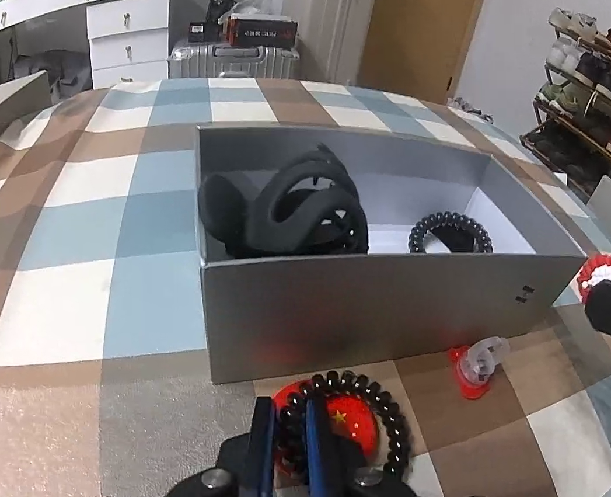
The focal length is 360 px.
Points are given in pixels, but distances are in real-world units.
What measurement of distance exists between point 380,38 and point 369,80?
29.3cm

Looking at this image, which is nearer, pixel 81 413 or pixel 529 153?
pixel 81 413

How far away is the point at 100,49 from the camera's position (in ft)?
3.791

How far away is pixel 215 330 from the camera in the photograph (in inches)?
4.26

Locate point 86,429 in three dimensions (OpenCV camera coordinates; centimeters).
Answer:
(-8.4, 6.5, 10.5)

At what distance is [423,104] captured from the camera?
525 mm

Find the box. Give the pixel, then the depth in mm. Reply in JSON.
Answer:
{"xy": [348, 306], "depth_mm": 117}

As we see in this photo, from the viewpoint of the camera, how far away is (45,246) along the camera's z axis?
17.3cm

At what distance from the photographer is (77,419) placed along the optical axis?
4.20 inches

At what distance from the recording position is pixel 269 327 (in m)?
0.114

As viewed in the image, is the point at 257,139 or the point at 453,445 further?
the point at 257,139

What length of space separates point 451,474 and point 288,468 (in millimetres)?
68

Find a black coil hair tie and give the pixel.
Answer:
[351, 423]

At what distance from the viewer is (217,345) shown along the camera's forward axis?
0.114 metres

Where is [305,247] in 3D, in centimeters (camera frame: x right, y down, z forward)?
(0.0, 0.0, 10.4)

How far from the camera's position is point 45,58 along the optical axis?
1.243 metres

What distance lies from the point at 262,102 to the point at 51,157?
23.3 cm

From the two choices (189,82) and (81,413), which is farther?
(189,82)

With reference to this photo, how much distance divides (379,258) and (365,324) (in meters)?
0.033
